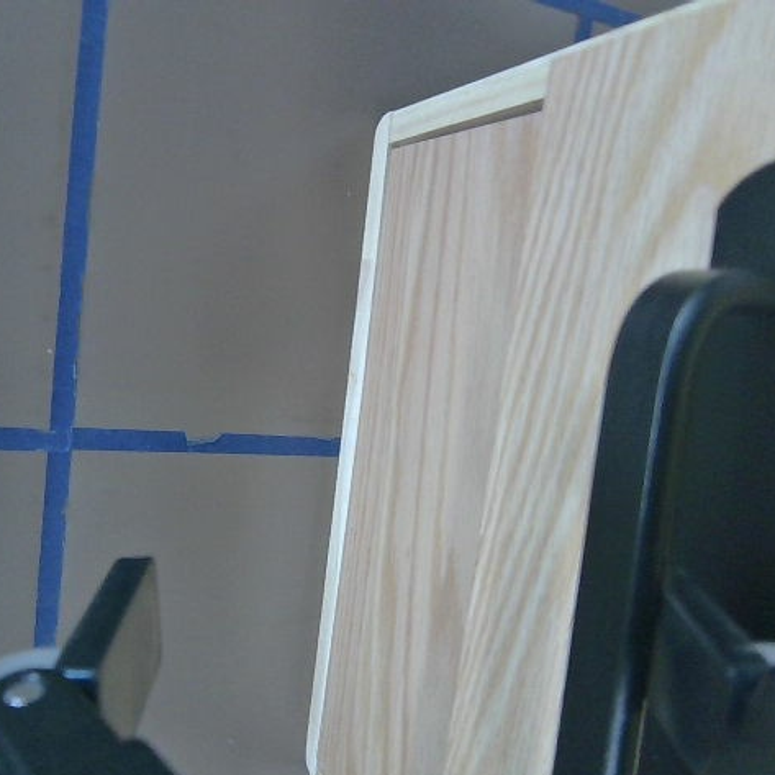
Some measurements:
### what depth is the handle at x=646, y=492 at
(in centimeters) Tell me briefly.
12.9cm from the camera.

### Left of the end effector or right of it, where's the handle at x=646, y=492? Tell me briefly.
Easy: right.

